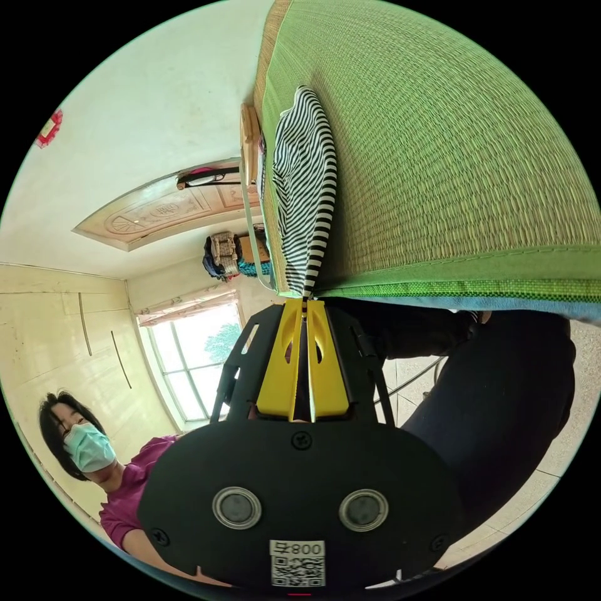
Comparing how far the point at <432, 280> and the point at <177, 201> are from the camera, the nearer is the point at <432, 280>.
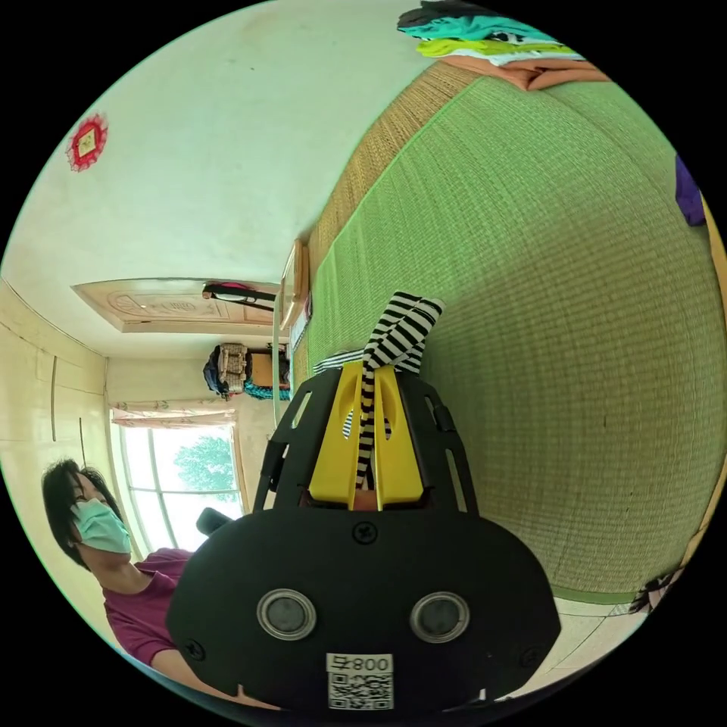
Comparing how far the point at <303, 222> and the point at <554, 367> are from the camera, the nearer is the point at <554, 367>.
